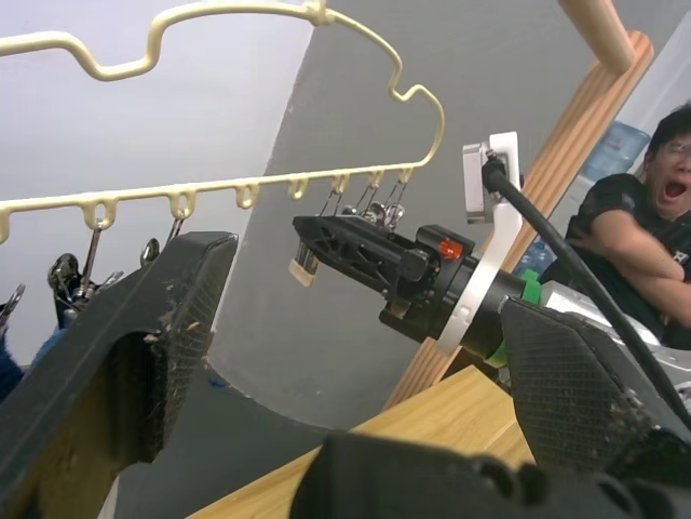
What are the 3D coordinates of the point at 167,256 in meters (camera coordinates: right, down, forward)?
(-0.032, -0.001, 0.076)

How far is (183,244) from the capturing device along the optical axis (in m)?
0.080

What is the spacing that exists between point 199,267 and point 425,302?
158 millimetres

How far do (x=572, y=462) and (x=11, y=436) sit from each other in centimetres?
8.6

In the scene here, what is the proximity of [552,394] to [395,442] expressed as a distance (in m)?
0.044

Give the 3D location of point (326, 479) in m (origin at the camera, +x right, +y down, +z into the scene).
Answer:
(-0.002, 0.025, 0.048)

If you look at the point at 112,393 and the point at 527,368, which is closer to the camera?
the point at 112,393

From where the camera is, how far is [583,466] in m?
0.071

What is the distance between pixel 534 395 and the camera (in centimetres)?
8.9

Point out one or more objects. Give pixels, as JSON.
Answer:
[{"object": "person", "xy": [637, 233]}]

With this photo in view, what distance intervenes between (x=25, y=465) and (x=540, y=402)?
0.086m

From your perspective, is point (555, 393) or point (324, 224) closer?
point (555, 393)

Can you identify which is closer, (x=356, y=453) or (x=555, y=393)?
(x=356, y=453)

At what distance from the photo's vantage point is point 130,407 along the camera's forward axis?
0.065 meters

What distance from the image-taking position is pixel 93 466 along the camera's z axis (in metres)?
0.062

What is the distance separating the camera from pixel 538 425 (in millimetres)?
86

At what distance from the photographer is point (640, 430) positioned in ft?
0.203

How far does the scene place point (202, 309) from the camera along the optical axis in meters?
0.076
